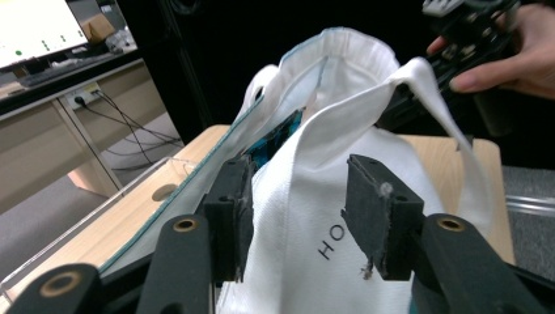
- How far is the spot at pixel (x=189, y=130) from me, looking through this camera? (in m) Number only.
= 1.55
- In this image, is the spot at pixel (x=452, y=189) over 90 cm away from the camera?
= no
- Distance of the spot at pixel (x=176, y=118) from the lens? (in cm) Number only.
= 147
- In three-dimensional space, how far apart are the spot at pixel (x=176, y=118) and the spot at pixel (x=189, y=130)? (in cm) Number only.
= 11
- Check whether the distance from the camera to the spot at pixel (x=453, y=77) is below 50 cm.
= yes
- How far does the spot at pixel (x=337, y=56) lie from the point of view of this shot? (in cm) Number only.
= 25
